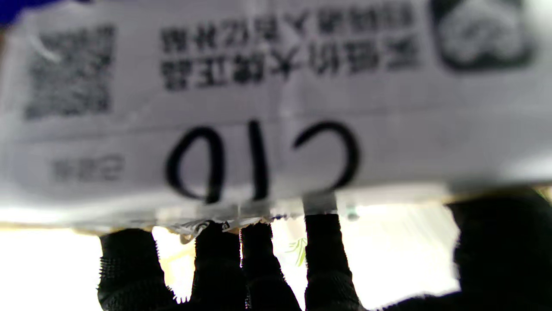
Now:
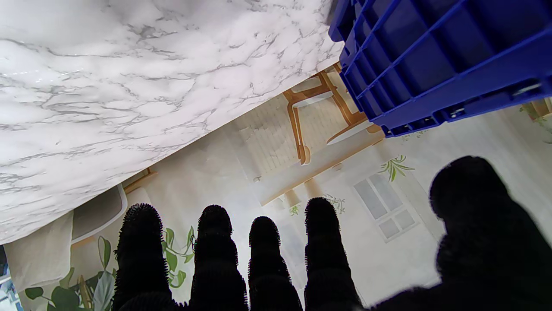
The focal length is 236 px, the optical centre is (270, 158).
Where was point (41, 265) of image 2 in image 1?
out of view
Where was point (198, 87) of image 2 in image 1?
out of view
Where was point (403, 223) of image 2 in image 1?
out of view
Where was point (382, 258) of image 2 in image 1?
out of view
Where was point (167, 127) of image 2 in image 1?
out of view
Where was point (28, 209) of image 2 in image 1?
out of view
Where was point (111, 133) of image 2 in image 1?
out of view
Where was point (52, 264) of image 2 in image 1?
out of view
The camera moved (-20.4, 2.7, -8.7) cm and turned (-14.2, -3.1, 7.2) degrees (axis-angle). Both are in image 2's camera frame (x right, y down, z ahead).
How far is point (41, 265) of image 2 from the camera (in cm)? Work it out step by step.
Same point in image 1: out of view, so can't triangulate
Depth ≈ 50.8 cm
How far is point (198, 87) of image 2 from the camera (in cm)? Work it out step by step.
Same point in image 1: out of view, so can't triangulate
Depth ≈ 26.4 cm
